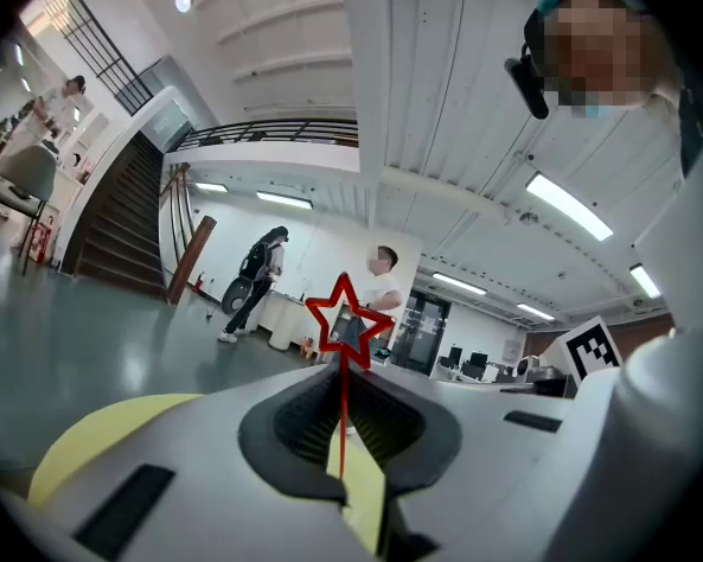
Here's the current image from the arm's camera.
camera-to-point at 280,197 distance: 260 cm
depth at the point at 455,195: 170 cm
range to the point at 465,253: 282 cm
